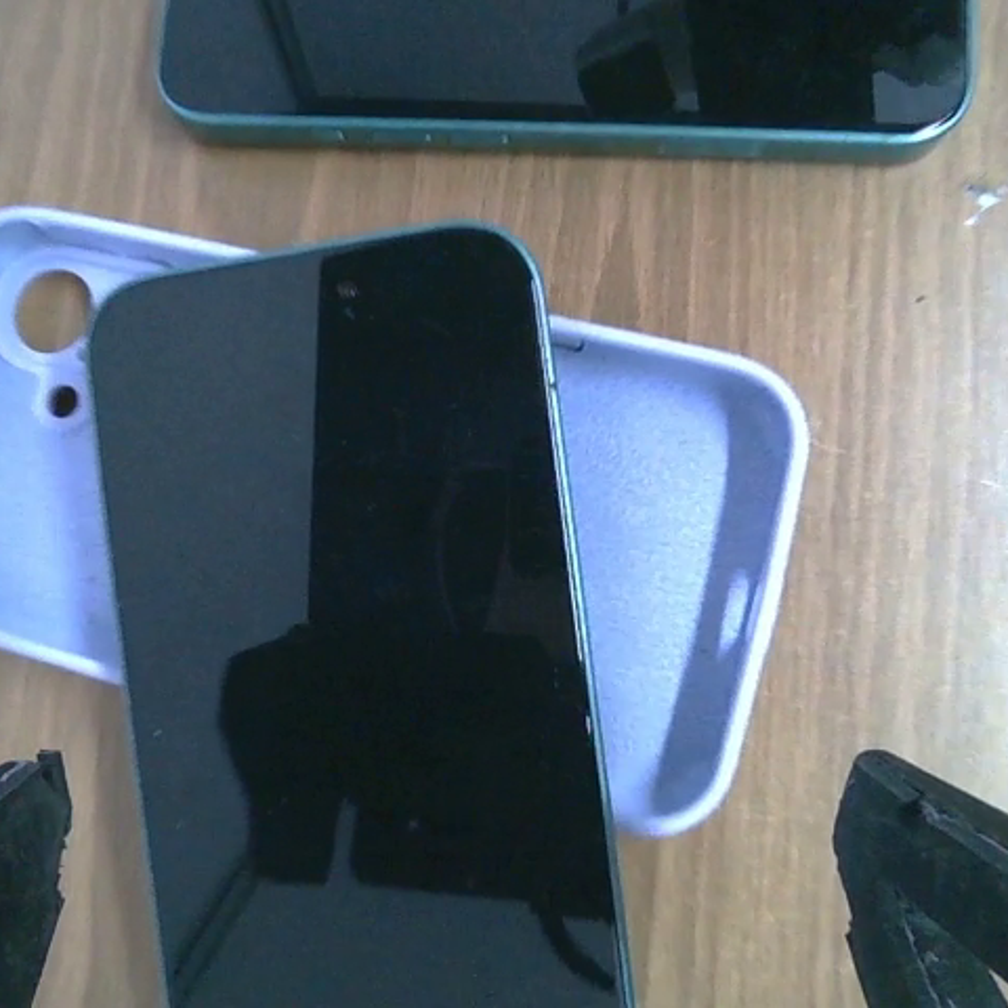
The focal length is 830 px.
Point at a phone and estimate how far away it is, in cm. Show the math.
Location: (332, 460)
Endpoints: (123, 669), (580, 610)
Apparent size = sqrt((580 - 123)^2 + (669 - 610)^2) = 461 px
Actual size ≈ 7.0 cm
Distance from the camera = focal length * actual size / apparent size = 830 * 7.0 / 461 = 12.6 cm
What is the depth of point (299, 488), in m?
0.122
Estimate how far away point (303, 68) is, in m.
0.152
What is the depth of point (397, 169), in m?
0.156
